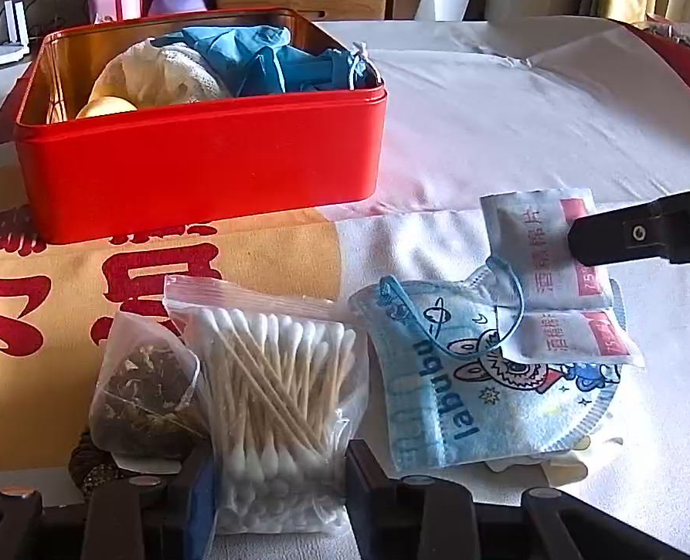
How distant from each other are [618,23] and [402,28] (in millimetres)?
236

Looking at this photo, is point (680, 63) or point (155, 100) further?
point (680, 63)

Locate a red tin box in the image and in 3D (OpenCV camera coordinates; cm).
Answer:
(201, 163), at (-6.3, -5.3, 25.0)

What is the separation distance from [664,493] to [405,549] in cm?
13.3

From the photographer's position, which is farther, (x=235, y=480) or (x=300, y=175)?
(x=300, y=175)

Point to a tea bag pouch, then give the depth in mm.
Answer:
(144, 392), 149 mm

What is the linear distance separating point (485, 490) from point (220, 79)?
23.1 centimetres

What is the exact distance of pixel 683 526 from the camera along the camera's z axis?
16.1 centimetres

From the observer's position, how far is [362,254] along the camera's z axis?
25.5 cm

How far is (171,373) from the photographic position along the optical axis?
151 mm

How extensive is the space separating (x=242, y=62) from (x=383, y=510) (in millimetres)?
256

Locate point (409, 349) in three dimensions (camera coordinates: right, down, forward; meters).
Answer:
(0.022, 0.023, 0.190)

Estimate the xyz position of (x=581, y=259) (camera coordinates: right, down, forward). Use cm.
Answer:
(7.9, -0.8, 18.2)

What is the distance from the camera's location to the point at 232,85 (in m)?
0.28

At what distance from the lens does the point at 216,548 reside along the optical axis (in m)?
0.15

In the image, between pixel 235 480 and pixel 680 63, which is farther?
pixel 680 63

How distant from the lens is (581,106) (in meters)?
0.46

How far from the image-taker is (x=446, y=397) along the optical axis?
7.05 inches

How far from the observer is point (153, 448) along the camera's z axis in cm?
14.3
